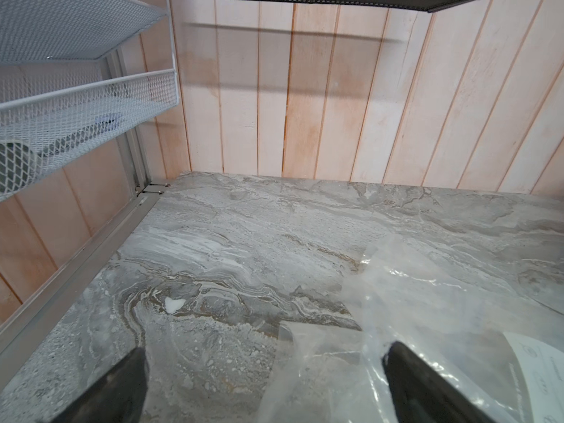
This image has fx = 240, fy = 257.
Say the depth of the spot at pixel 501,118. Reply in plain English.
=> It's 43.6cm away.
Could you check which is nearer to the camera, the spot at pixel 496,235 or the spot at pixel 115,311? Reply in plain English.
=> The spot at pixel 115,311 is closest.
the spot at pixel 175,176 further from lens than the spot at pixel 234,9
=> yep
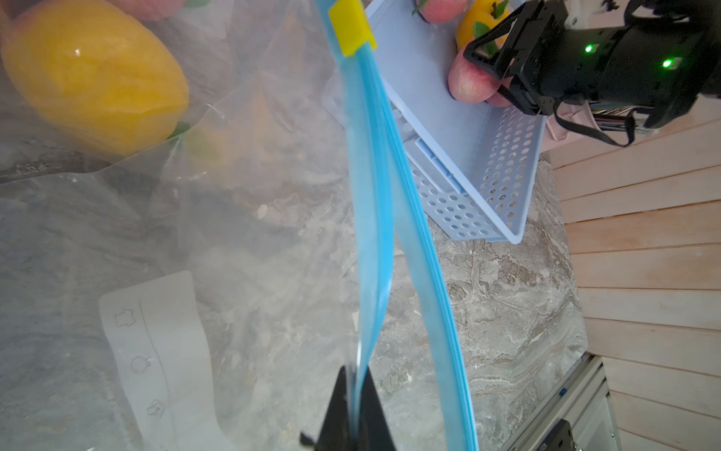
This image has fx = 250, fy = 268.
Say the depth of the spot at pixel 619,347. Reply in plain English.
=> It's 50.9cm away.
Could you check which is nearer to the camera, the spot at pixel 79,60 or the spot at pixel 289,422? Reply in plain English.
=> The spot at pixel 79,60 is closest.
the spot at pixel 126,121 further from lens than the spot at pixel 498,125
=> nope
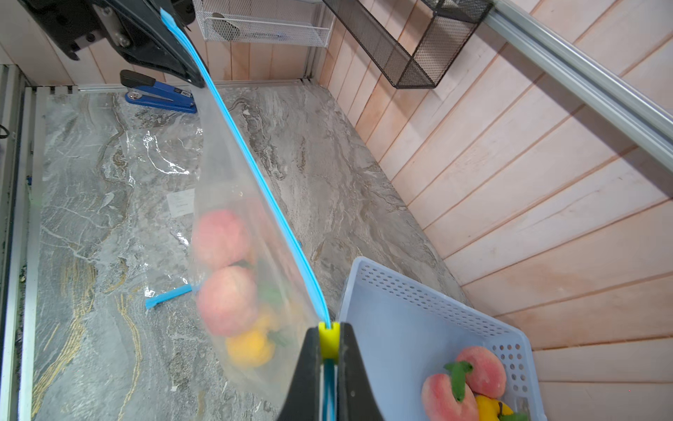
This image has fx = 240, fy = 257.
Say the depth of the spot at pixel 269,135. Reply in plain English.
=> It's 61.9cm away.
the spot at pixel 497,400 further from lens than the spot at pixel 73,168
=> nope
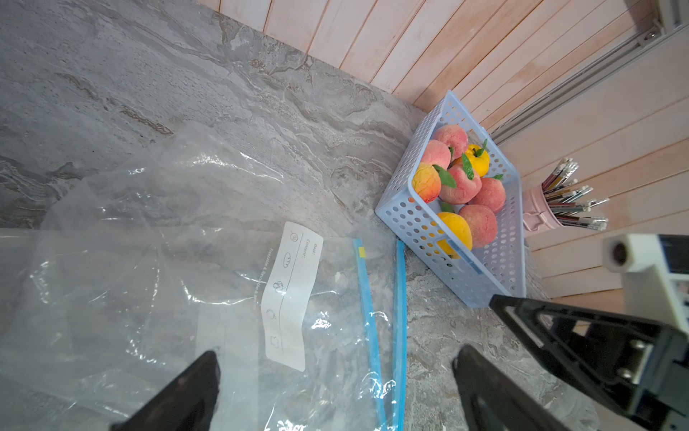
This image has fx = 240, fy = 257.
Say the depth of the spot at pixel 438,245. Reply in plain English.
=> It's 34.2cm away.
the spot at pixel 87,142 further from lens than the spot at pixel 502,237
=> nope
